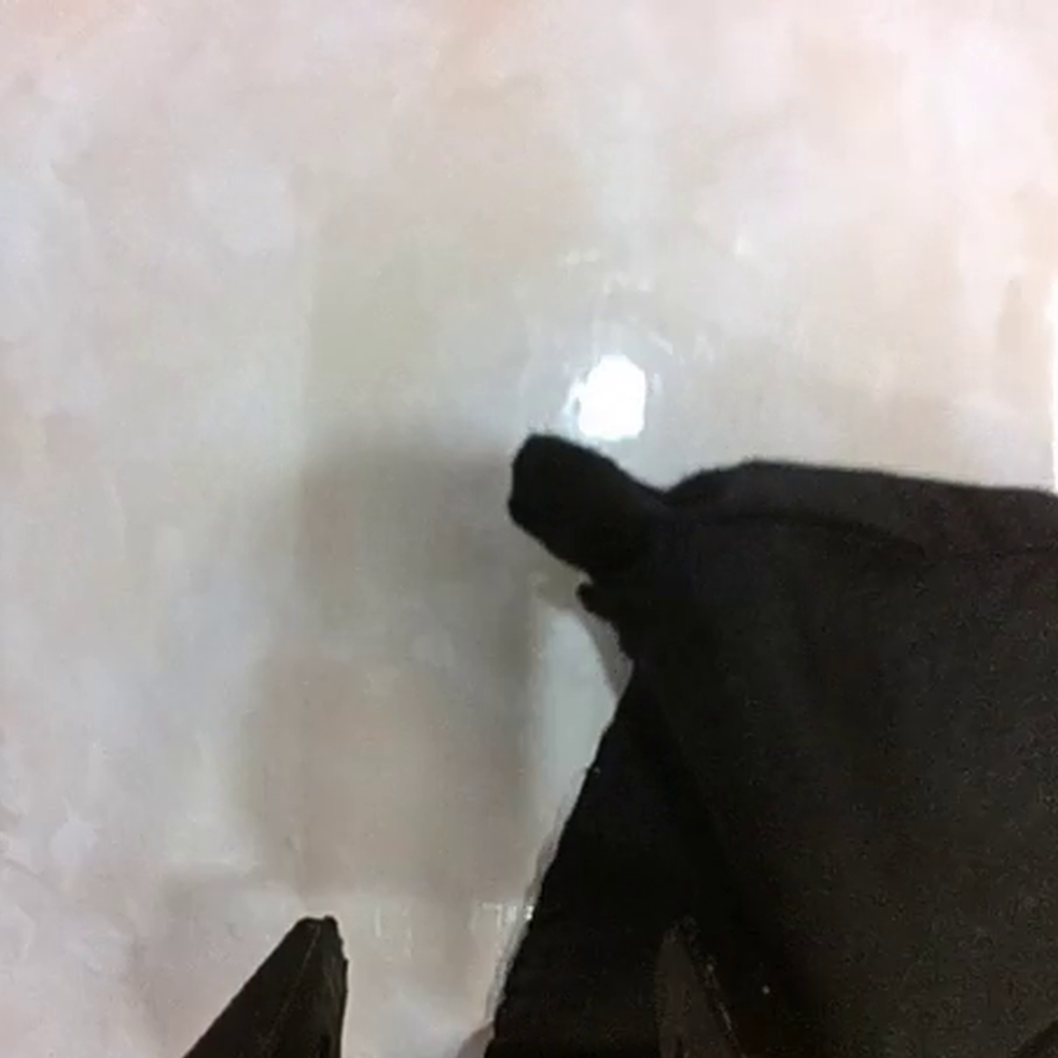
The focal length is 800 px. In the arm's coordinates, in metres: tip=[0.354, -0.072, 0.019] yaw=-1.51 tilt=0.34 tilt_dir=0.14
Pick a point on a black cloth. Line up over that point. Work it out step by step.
Black cloth: at (933, 725)
Spot straight below the gripper: (506, 869)
Offset right in the image ≈ 0.075 m
Offset up in the image ≈ 0.019 m
Image right, in the arm's axes = (cos(yaw), sin(yaw)) = (cos(-1.51), sin(-1.51)) = (0.061, -0.998)
Image up, in the arm's axes = (-sin(yaw), cos(yaw)) = (0.998, 0.061)
Move = offset right × image right + offset up × image up = 0.075 × (0.061, -0.998) + 0.019 × (0.998, 0.061) = (0.024, -0.074) m
New position = tip + move = (0.354, -0.072) + (0.024, -0.074) = (0.378, -0.146) m
Length of the move = √(0.024² + (-0.074)²) = 0.078 m
Lined up before the move (within 0.02 m)? 0.078 ≥ 0.02, so no
